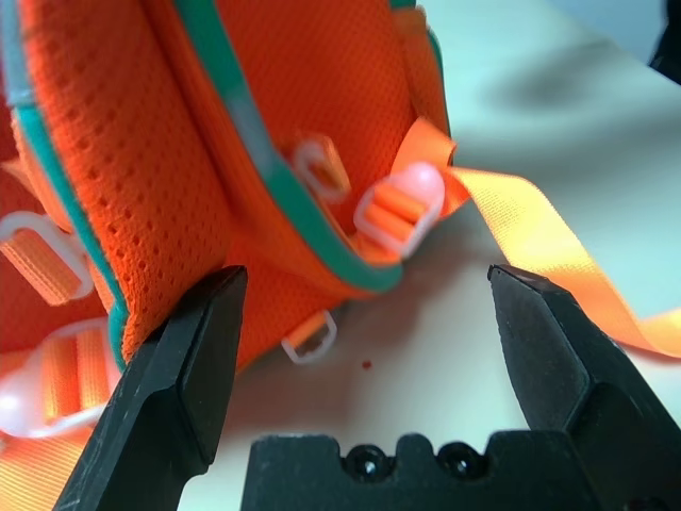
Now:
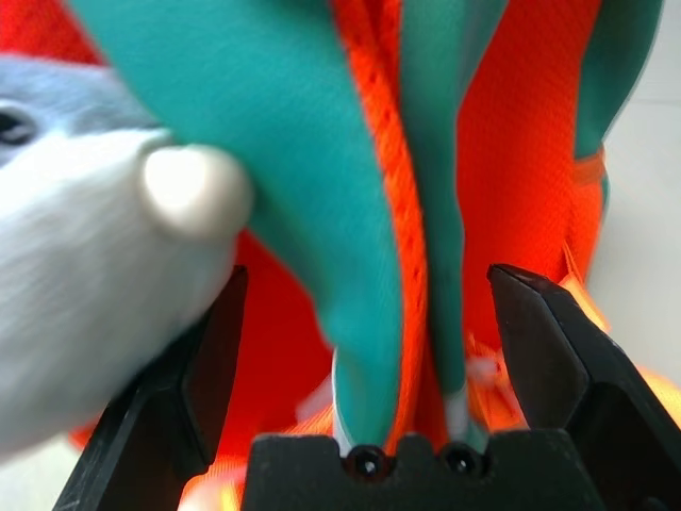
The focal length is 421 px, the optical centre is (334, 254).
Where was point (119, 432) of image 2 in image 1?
on the gripper
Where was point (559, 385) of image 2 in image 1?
on the gripper
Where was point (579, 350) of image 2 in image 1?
on the gripper
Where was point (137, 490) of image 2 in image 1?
on the gripper
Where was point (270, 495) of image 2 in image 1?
on the gripper
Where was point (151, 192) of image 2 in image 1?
out of view
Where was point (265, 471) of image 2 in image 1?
on the gripper
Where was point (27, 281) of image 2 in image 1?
out of view
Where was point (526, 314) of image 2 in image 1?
on the gripper
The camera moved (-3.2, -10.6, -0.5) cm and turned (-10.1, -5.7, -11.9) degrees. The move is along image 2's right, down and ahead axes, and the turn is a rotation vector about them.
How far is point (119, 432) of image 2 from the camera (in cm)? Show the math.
In image 1: it moves with the camera, so can't triangulate
Depth by eye ~ 6.4 cm
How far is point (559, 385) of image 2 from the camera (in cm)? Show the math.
In image 1: it moves with the camera, so can't triangulate
Depth by eye ~ 8.4 cm
